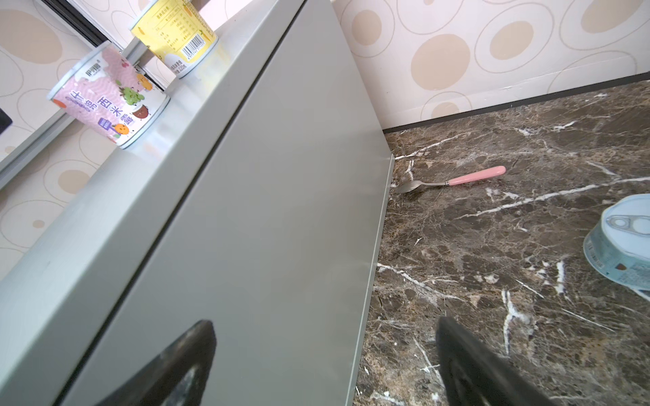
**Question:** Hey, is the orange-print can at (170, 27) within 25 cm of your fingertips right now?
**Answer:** No.

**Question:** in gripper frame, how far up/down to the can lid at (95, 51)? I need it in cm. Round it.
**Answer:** Up: 11 cm.

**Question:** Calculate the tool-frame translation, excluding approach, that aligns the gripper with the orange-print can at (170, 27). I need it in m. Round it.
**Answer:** Left: 0.17 m, then up: 0.14 m.

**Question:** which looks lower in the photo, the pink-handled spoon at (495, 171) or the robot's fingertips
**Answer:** The robot's fingertips.

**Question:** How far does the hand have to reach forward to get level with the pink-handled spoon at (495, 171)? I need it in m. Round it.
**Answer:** 0.29 m.

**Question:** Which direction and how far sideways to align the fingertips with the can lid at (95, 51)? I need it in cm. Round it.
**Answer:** Left: 20 cm.

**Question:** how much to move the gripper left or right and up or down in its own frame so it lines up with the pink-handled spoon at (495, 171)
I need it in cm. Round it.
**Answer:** Right: 28 cm, then down: 4 cm.

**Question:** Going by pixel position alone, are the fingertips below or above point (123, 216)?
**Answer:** Below.

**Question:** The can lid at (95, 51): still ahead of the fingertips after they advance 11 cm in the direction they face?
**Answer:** Yes.

